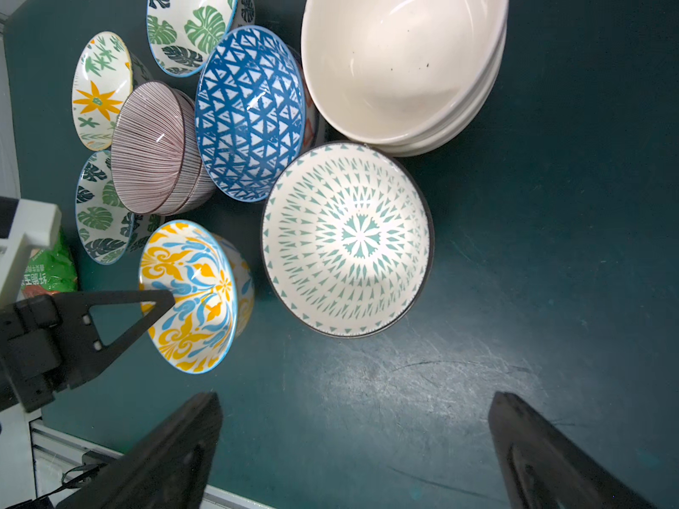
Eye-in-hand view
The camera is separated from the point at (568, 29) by 188 millimeters.
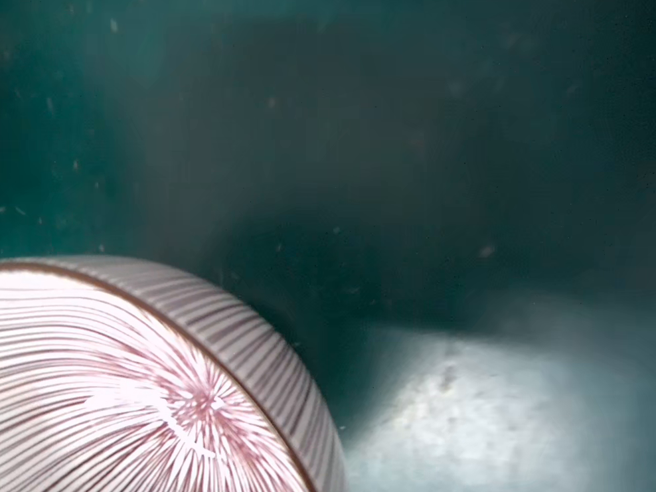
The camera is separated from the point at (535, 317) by 120 millimeters.
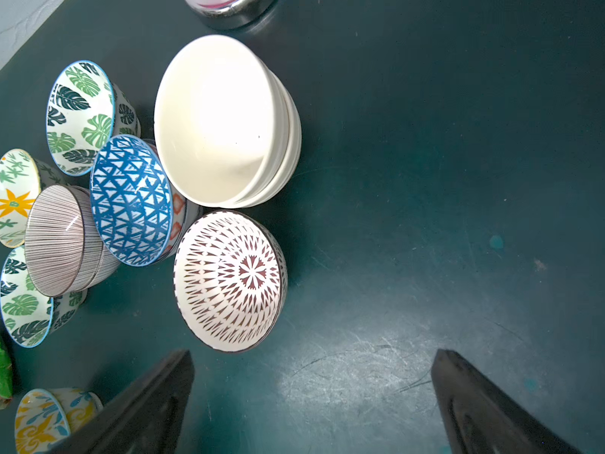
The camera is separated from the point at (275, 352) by 272 millimeters.
